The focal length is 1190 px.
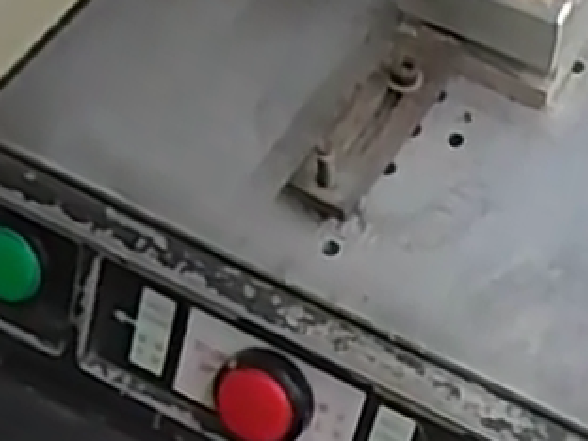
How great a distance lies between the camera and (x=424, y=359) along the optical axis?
48.4 cm

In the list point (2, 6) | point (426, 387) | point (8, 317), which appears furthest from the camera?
point (2, 6)

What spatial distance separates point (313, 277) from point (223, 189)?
0.206 ft

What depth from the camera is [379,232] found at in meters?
0.513

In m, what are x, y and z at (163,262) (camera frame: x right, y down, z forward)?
(-0.055, 0.018, 0.518)

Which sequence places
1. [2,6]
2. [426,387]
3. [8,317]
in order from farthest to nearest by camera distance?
[2,6], [8,317], [426,387]

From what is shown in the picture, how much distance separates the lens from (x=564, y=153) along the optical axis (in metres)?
0.534

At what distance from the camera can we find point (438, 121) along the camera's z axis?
1.776 feet

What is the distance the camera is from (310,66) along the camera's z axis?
1.853 feet

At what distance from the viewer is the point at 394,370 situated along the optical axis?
0.485 meters

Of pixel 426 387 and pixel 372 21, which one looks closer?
pixel 426 387

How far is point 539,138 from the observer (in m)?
0.539

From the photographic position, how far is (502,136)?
539 mm

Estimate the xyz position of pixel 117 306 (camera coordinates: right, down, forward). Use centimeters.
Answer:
(-7.7, 3.8, 54.3)

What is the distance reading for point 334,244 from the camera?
51.0 cm

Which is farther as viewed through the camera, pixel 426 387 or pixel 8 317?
pixel 8 317

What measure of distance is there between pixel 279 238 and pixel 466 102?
0.366ft

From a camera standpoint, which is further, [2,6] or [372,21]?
[2,6]

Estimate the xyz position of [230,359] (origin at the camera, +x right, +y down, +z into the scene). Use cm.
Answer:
(-2.7, 6.0, 52.2)

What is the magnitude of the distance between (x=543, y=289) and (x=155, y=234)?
6.64 inches

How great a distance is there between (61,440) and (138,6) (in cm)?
20.7

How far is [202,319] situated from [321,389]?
0.207 ft
